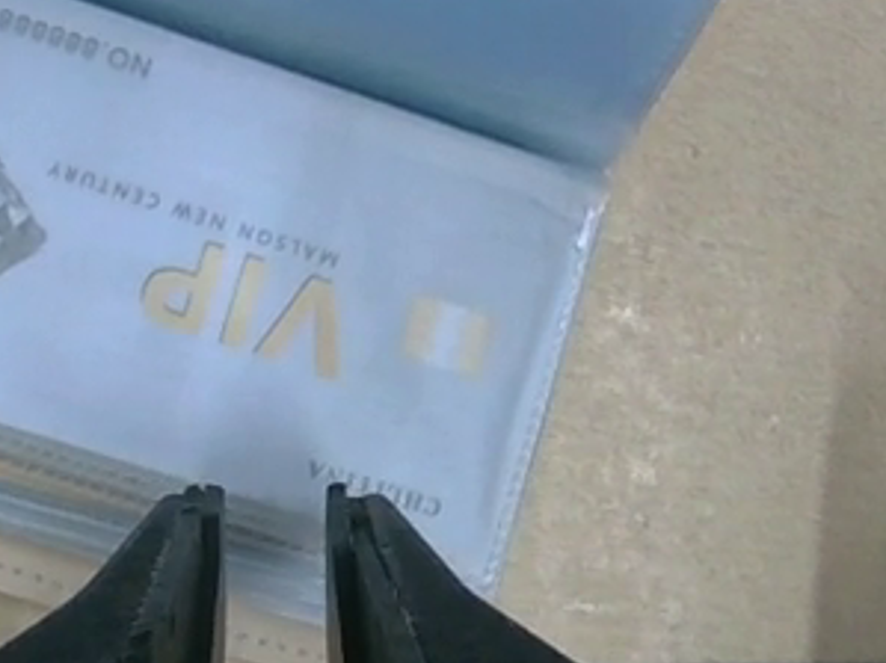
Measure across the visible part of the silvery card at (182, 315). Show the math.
Physical size ≈ 5.7 cm
Endpoints: (131, 485), (258, 63)
Size in pixels = √((258 - 131)² + (485 - 63)²) = 441 px
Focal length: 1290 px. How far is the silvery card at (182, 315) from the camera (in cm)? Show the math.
Depth = focal length · physical size / size in pixels = 1290 · 5.7 / 441 = 16.7 cm
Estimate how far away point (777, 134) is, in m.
0.191
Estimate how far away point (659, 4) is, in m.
0.160
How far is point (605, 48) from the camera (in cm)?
16.4
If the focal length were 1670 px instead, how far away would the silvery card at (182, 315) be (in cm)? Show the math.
Depth = focal length · physical size / size in pixels = 1670 · 5.7 / 441 = 21.6 cm
